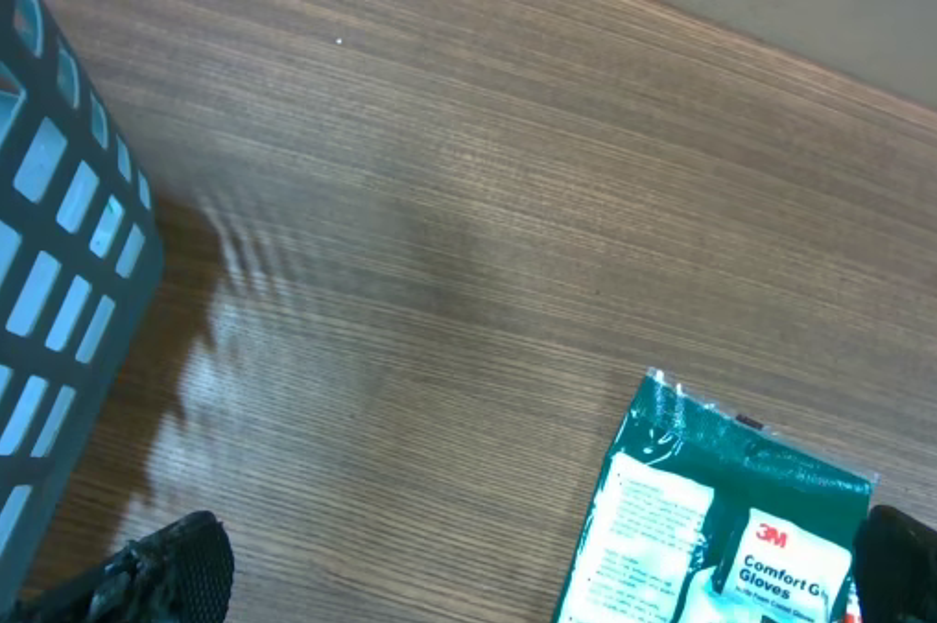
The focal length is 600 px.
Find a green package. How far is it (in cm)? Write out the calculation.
Position in the image: (709, 577)
Endpoints: (589, 512), (845, 595)
Apparent size = sqrt((845 - 589)^2 + (595 - 512)^2) = 269 px
True size: about 13.3 cm
Distance from the camera = focal length * true size / apparent size = 600 * 13.3 / 269 = 29.7 cm
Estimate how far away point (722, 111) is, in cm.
37.9
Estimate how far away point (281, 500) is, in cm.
27.3
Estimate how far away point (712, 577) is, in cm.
28.1
